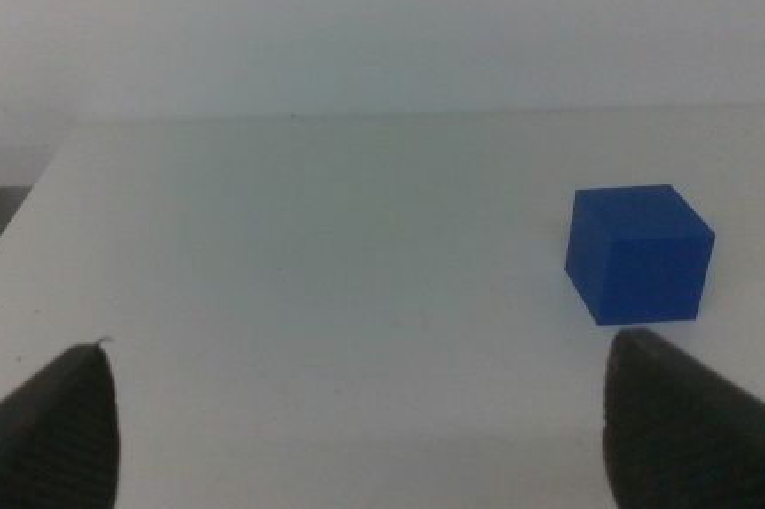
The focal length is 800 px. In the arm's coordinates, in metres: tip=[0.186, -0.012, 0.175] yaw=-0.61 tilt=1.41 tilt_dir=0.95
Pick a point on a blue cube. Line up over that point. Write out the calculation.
Blue cube: at (639, 250)
Where the gripper would land: below the image
Error right in the image ≈ 0.144 m
Error up in the image ≈ 0.225 m
Image right, in the arm's axes = (cos(yaw), sin(yaw)) = (cos(-0.61), sin(-0.61)) = (0.820, -0.573)
Image up, in the arm's axes = (-sin(yaw), cos(yaw)) = (0.573, 0.820)
Move = error right × image right + error up × image up = 0.144 × (0.820, -0.573) + 0.225 × (0.573, 0.820) = (0.247, 0.102) m
Target = tip + move = (0.186, -0.012) + (0.247, 0.102) = (0.433, 0.090) m
Distance to move = √(0.247² + 0.102²) = 0.267 m
Already lined up (within 0.02 m)? 0.267 ≥ 0.02, so no
